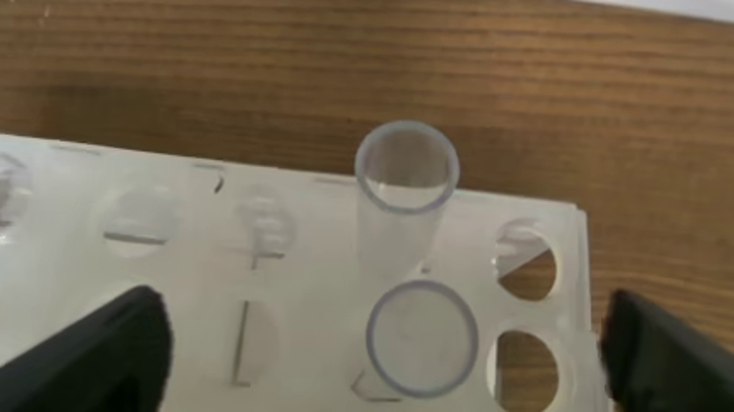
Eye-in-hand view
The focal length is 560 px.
Operator: Left or right: which way must the jaws travel to line up with the rack at pixel (184,268)?
A) left B) right
Robot: A
Operator: how much further does the gripper need to advance to be level with the rack at pixel (184,268)
A) 1.1 cm B) 2.1 cm
Robot: B
